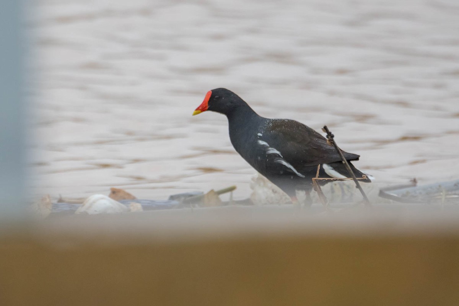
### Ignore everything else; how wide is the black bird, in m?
0.11 metres

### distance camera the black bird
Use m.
1.33 metres

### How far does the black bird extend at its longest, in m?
0.33 metres

